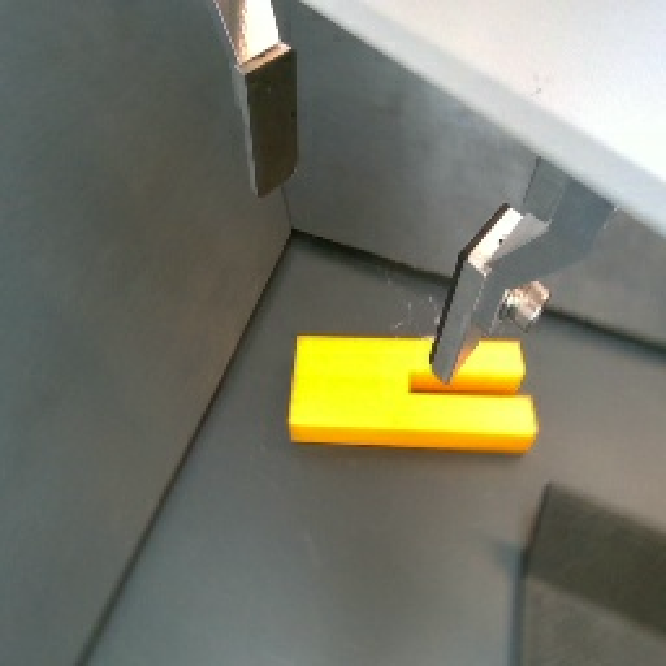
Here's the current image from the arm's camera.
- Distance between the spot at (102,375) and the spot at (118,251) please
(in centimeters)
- ~5.8 cm
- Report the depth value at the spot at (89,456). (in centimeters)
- The camera is 22.1 cm from the spot at (89,456).
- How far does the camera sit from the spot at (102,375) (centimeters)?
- Roughly 23.1 cm from the viewpoint.
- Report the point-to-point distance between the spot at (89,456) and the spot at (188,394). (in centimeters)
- My estimate is 6.3 cm.
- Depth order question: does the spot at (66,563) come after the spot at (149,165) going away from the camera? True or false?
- False
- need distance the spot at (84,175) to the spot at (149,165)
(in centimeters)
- Around 4.1 cm, point to point.
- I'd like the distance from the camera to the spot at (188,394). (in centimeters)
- The depth is 26.5 cm.
